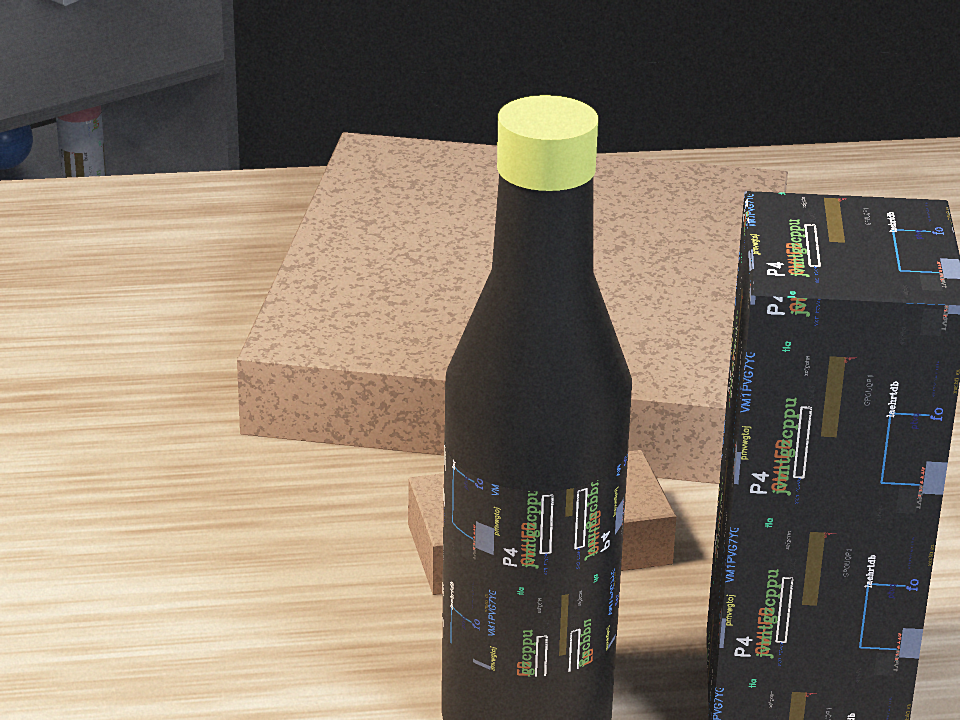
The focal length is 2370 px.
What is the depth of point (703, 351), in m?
0.970
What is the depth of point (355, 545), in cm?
91.6
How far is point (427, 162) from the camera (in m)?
1.108
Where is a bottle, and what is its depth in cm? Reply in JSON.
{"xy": [536, 445], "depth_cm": 74.0}
